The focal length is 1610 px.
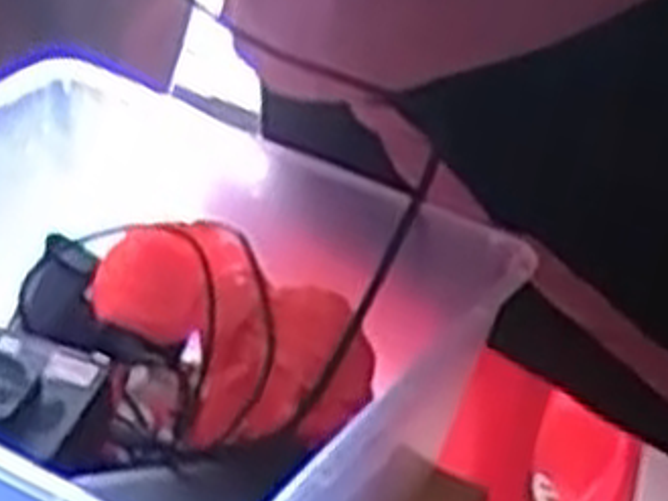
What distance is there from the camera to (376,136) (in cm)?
97.4

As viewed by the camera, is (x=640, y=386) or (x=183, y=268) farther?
(x=640, y=386)

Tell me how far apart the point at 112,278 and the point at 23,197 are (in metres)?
0.077

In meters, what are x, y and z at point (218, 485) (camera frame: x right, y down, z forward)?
(-0.057, 0.117, 0.795)

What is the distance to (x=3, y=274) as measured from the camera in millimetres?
867

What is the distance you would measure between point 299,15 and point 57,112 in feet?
0.494

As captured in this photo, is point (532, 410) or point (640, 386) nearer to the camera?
point (640, 386)

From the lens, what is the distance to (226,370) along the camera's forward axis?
2.790 ft

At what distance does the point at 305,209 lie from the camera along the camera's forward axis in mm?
909

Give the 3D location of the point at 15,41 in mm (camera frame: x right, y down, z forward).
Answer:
(-299, -196, 1546)

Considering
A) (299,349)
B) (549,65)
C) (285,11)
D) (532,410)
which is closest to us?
(299,349)

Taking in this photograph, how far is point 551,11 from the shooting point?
2.994ft

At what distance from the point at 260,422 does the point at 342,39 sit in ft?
0.755

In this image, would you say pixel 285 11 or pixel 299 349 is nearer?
pixel 299 349

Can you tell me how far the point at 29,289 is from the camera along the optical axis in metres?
0.899

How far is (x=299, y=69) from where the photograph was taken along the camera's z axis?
38.34 inches

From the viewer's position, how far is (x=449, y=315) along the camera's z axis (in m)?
0.874

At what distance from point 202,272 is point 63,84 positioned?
0.151m

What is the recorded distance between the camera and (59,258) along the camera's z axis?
0.909 meters

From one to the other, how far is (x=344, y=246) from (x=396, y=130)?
0.092 metres

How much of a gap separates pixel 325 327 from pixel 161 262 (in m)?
0.092

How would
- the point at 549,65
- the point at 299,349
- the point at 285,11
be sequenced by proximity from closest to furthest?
the point at 299,349 → the point at 285,11 → the point at 549,65

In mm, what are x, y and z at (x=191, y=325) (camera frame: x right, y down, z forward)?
(-74, 40, 849)
